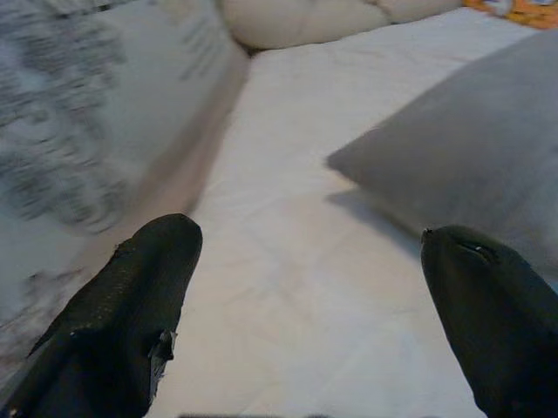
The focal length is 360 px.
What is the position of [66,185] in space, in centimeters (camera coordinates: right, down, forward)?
(-20.6, -2.5, 33.6)

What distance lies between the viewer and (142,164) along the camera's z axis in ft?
1.471

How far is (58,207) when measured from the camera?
0.323 metres

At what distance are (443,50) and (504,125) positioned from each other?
0.672 meters

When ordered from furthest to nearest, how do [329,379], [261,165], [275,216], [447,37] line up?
1. [447,37]
2. [261,165]
3. [275,216]
4. [329,379]

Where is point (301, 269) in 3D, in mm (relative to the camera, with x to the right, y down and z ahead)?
(19, 62, 379)

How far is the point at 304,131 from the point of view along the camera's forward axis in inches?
25.39

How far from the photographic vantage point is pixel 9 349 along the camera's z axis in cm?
25.5

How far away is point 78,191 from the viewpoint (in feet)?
1.141

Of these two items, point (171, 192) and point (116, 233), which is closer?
point (116, 233)

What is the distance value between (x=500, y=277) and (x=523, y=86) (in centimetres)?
31.7

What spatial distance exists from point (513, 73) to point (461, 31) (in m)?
0.703

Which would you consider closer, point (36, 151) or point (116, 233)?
point (36, 151)

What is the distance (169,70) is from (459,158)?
1.516ft

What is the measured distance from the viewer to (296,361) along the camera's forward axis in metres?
0.303

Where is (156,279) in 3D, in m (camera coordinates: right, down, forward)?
(-0.026, 0.014, 0.073)

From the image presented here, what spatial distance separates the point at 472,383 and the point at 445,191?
0.241 metres

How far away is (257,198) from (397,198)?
0.215 m

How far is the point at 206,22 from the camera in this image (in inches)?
31.45

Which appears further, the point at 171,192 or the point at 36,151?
the point at 171,192

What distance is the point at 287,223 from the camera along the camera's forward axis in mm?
441

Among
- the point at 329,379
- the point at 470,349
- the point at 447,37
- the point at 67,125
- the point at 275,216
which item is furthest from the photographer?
the point at 447,37

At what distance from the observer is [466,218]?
0.921ft
